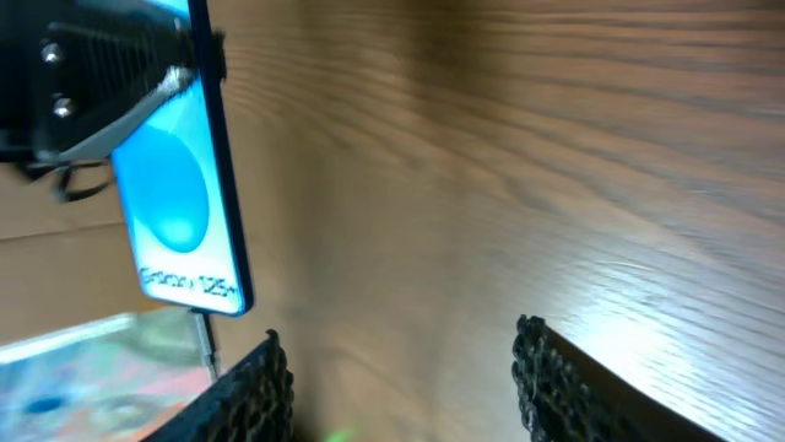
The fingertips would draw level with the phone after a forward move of 3.4 inches.
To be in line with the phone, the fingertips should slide 3.5 inches left.
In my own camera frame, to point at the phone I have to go up.
